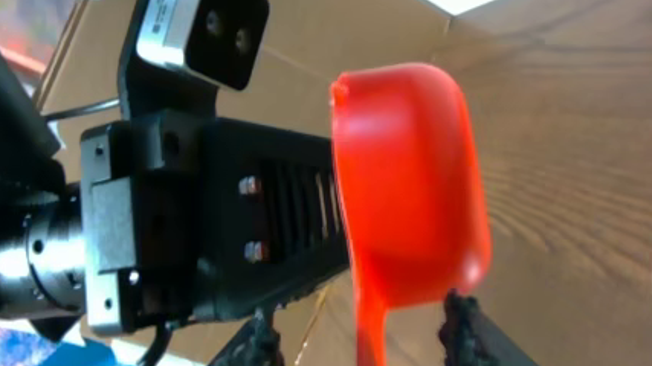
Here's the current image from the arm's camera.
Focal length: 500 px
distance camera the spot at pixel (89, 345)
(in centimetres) 90.9 centimetres
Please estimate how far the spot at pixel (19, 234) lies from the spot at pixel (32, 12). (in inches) 30.5 inches
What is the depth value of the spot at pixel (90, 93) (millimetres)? 846 millimetres
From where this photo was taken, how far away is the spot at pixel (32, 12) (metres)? 0.815 metres
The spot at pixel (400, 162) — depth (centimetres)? 10.7 centimetres
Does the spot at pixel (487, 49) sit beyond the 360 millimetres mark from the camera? Yes
